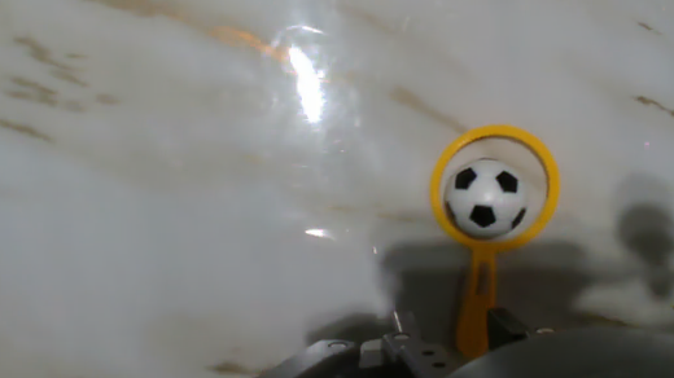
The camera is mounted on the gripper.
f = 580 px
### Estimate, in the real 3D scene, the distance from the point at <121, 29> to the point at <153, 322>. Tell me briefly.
Just about 0.14 m.

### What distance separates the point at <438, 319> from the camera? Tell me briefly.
0.28 m.

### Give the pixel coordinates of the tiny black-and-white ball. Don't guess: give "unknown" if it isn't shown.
<486, 198>

